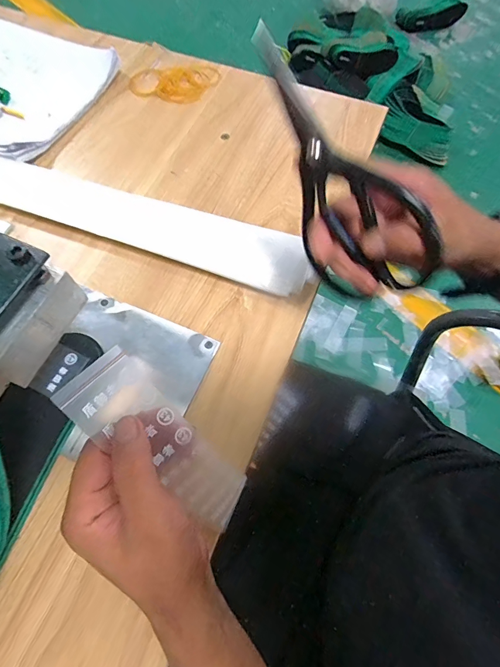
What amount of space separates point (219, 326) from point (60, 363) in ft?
0.472

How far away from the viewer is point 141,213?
1.295 feet

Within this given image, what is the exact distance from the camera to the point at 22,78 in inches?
19.39

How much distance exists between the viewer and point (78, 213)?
39.3 cm

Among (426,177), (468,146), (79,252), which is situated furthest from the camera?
(468,146)

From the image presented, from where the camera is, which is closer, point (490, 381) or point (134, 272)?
point (134, 272)

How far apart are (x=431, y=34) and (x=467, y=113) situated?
66.5 cm

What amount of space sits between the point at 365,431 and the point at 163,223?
385 millimetres

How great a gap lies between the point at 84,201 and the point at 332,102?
34.1cm

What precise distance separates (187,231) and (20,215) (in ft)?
0.616

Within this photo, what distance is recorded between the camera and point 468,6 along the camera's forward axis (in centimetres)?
205.4

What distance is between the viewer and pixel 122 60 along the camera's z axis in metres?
0.512

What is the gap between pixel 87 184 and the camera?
0.409m

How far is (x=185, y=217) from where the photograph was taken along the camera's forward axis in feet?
1.293

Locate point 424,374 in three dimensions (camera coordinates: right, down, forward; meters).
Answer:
(0.553, 0.129, 1.169)

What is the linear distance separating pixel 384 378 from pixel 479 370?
0.307 meters

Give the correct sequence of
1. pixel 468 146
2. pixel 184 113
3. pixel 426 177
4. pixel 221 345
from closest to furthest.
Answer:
1. pixel 426 177
2. pixel 221 345
3. pixel 184 113
4. pixel 468 146

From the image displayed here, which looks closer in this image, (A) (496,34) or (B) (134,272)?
(B) (134,272)

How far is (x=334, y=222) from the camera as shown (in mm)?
270

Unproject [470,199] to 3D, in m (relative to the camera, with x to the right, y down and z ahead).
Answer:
(0.906, -0.550, 1.518)

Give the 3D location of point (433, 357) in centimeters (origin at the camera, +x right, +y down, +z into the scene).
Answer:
(59.3, 7.8, 119.3)

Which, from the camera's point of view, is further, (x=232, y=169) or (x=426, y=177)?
(x=232, y=169)

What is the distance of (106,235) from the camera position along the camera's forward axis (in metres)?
0.382
